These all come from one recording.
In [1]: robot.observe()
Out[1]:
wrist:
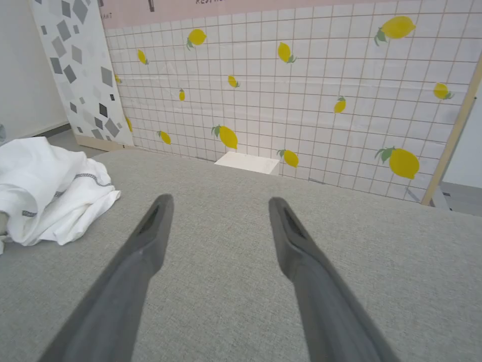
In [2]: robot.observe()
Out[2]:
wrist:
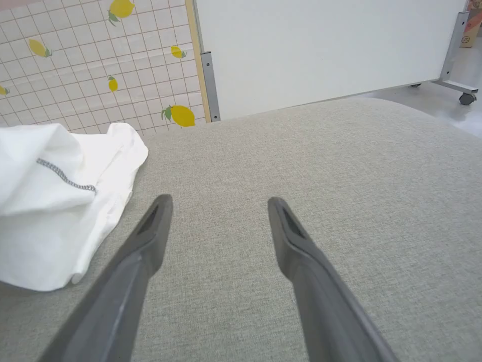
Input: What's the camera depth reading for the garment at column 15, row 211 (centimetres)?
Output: Approximately 15.3 cm.
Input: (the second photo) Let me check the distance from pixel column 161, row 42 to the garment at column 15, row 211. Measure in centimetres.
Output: Approximately 75.9 cm.
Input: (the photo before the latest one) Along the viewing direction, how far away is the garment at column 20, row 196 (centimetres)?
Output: Approximately 24.2 cm.
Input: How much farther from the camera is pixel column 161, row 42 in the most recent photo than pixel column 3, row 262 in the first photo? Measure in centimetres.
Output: 50.1 cm.
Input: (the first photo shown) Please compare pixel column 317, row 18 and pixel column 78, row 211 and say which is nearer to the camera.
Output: Pixel column 78, row 211.
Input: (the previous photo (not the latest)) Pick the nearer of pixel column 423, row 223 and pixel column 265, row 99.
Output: Pixel column 423, row 223.
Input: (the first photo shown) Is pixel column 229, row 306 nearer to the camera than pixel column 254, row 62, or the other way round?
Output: Pixel column 229, row 306.
